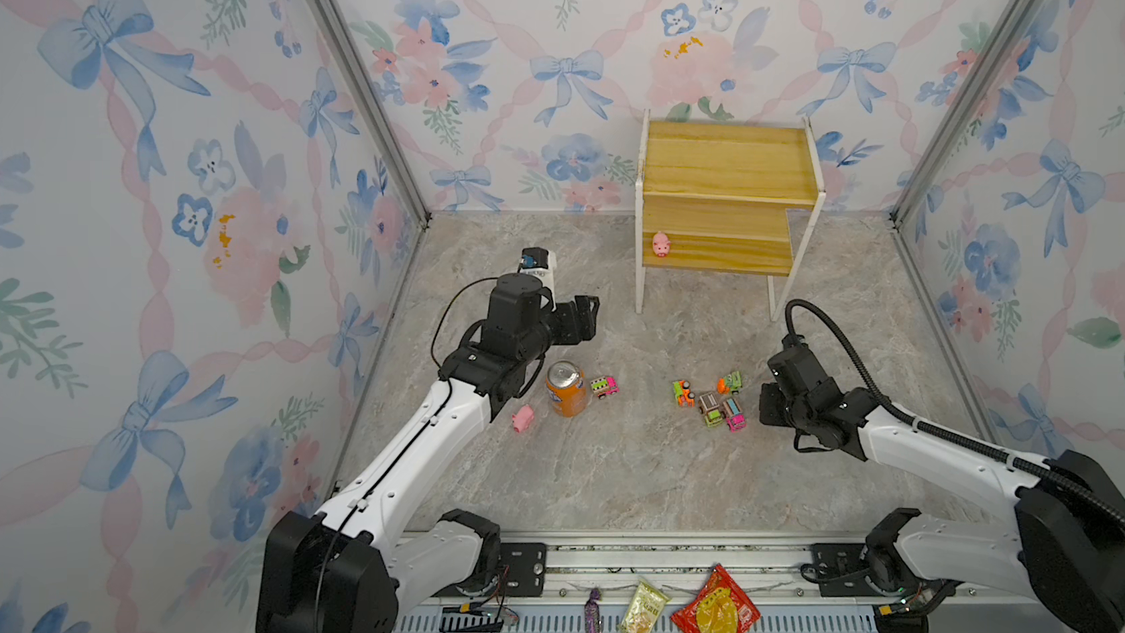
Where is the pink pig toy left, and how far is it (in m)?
(525, 416), 0.901 m
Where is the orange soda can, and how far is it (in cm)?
(565, 387), 83.6 cm
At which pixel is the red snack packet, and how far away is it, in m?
(718, 601), 0.717 m
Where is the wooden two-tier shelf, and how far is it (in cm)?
(743, 198), 79.7 cm
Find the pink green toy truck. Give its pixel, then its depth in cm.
(603, 386), 91.7 cm
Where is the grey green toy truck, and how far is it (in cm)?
(712, 410), 88.8 cm
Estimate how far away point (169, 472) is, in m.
0.578
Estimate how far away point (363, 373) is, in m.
1.018
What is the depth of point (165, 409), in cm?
56.4
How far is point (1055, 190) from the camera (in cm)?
81.5
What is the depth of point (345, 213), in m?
0.955
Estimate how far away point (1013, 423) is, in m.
0.907
